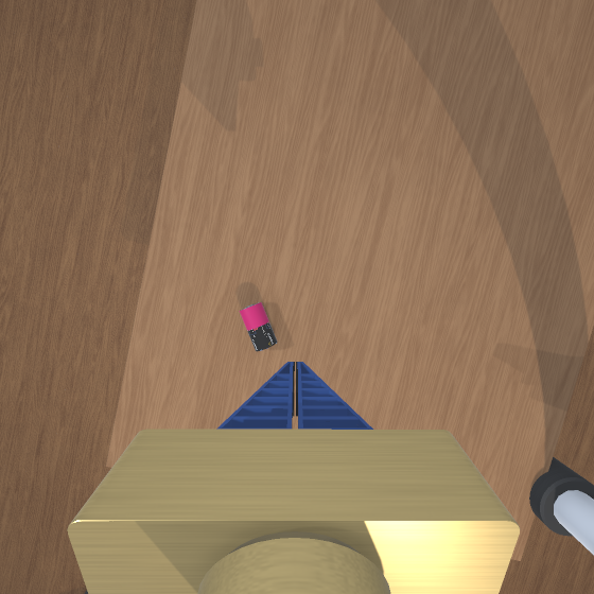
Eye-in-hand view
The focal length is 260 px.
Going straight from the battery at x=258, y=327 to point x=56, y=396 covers 126.7 centimeters.
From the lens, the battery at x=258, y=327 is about 34.7 centimeters away.
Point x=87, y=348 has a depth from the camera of 107.5 centimeters.
